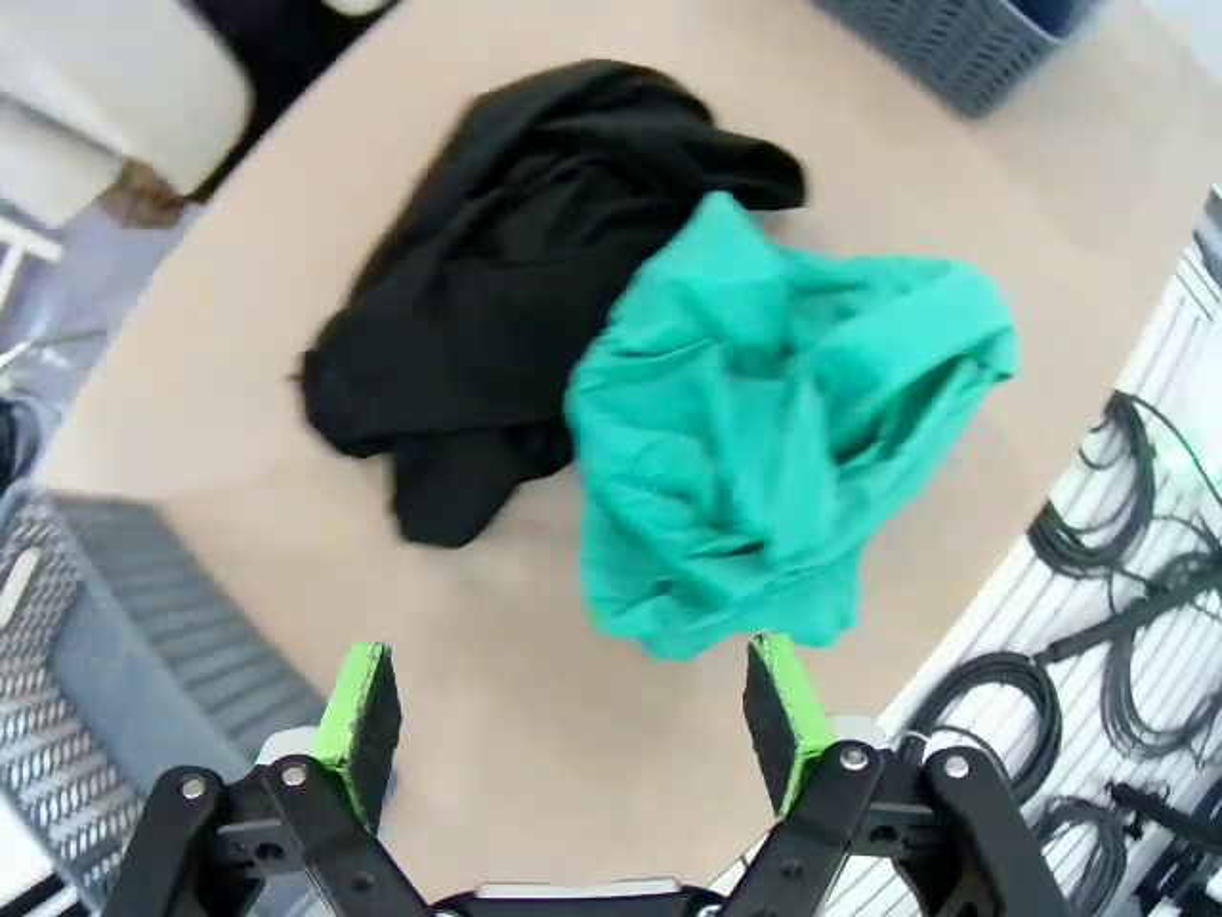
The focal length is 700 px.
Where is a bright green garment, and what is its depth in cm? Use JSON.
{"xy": [770, 392], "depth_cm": 28.7}
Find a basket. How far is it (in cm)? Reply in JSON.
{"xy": [969, 48], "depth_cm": 35.1}
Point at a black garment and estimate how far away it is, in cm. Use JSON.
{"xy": [575, 167], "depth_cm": 35.3}
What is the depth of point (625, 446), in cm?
32.3
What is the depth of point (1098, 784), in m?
0.540
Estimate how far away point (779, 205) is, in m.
0.377
